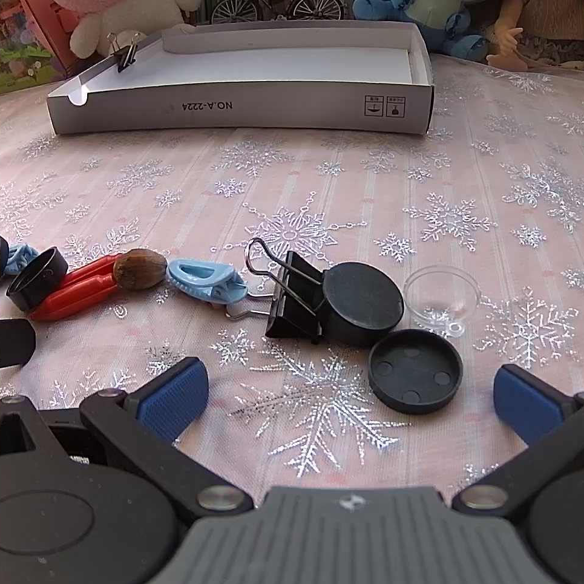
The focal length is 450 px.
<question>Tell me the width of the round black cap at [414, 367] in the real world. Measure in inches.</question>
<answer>1.3</answer>
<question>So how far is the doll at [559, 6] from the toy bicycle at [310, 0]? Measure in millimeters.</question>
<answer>308</answer>
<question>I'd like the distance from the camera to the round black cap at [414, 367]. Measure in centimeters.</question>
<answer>15.8</answer>
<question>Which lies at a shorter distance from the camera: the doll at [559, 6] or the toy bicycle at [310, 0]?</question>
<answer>doll</answer>
